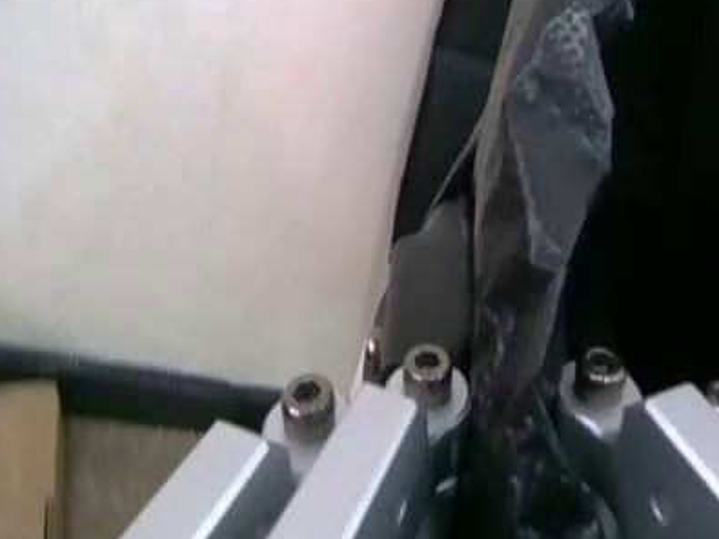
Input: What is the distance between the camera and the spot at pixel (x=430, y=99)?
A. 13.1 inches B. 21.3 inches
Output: A
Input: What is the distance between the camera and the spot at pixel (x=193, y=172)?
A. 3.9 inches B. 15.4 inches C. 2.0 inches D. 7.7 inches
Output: B
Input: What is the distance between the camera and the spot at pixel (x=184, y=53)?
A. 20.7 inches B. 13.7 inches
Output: B
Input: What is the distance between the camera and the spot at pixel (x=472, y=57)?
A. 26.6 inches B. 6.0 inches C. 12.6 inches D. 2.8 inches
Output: C
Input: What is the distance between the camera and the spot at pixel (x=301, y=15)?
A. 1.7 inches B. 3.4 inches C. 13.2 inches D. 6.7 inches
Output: C
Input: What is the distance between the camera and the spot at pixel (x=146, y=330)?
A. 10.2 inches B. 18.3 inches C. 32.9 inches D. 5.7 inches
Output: B
